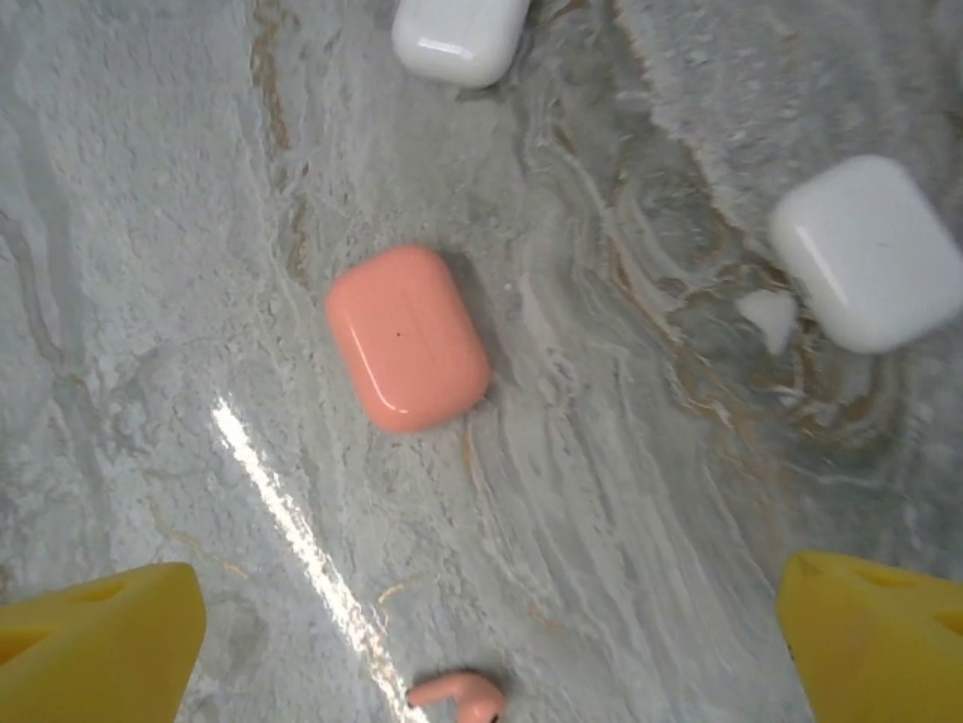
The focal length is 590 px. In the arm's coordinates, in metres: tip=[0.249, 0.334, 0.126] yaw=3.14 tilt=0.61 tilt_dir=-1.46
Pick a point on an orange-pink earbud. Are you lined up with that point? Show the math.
Orange-pink earbud: at (479, 701)
Spot straight below the gripper: (515, 512)
Gap right in the image ≈ -0.012 m
Gap up in the image ≈ -0.057 m
Image right, in the arm's axes = (cos(yaw), sin(yaw)) = (cos(3.14), sin(3.14)) = (-1.000, 0.002)
Image up, in the arm's axes = (-sin(yaw), cos(yaw)) = (-0.002, -1.000)
Move = gap right × image right + gap up × image up = -0.012 × (-1.000, 0.002) + (-0.057) × (-0.002, -1.000) = (0.012, 0.057) m
Goal = tip + move = (0.249, 0.334) + (0.012, 0.057) = (0.261, 0.391) m
Distance to move = √(0.012² + 0.057²) = 0.058 m
Lined up (within 0.02 m)? 0.058 ≥ 0.02, so no
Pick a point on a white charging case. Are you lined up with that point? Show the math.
White charging case: at (453, 41)
Spot straight below the gripper: (515, 512)
Gap right in the image ≈ -0.017 m
Gap up in the image ≈ 0.158 m
Image right, in the arm's axes = (cos(yaw), sin(yaw)) = (cos(3.14), sin(3.14)) = (-1.000, 0.002)
Image up, in the arm's axes = (-sin(yaw), cos(yaw)) = (-0.002, -1.000)
Move = gap right × image right + gap up × image up = -0.017 × (-1.000, 0.002) + 0.158 × (-0.002, -1.000) = (0.017, -0.158) m
Goal = tip + move = (0.249, 0.334) + (0.017, -0.158) = (0.266, 0.176) m
Distance to move = √(0.017² + (-0.158)²) = 0.159 m
Lined up (within 0.02 m)? 0.159 ≥ 0.02, so no
